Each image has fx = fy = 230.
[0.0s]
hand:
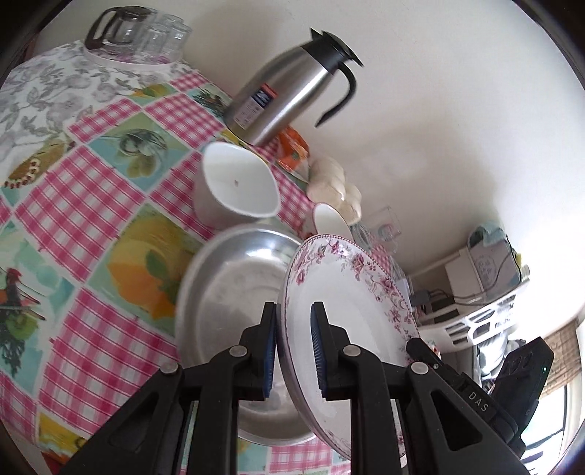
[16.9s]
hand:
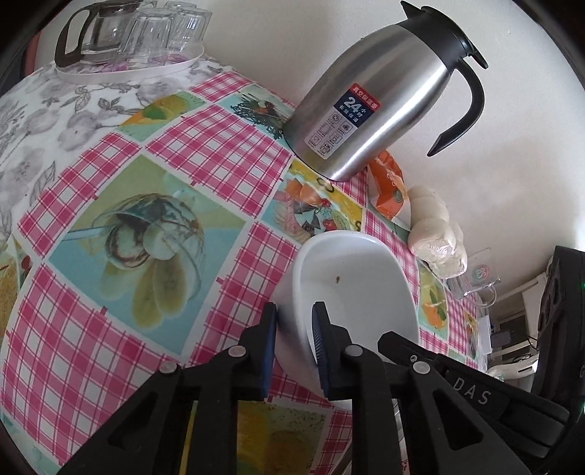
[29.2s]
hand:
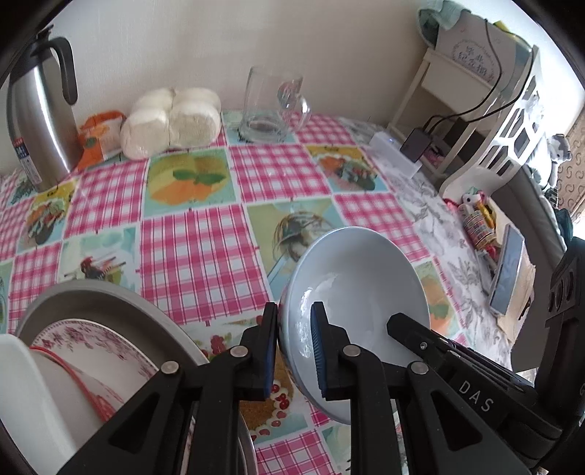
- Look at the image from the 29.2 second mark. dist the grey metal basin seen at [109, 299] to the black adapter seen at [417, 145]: 49.5 cm.
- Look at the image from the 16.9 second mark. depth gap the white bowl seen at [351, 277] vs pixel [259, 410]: 6.1 cm.
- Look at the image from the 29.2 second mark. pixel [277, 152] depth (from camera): 32.3 cm.
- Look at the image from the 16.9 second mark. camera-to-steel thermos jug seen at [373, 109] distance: 19.0 cm.
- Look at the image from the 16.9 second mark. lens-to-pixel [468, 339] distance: 35.9 cm.
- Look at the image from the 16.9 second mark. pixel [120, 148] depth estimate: 13.8 cm.
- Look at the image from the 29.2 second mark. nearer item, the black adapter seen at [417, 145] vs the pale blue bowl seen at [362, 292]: The pale blue bowl.
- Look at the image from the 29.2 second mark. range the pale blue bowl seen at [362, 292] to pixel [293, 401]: 11.2 cm.
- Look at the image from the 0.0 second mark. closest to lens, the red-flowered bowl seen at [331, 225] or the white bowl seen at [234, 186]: The white bowl.
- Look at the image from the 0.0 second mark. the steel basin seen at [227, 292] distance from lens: 21.7 cm.
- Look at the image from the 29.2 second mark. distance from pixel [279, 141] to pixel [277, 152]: 3.1 cm.
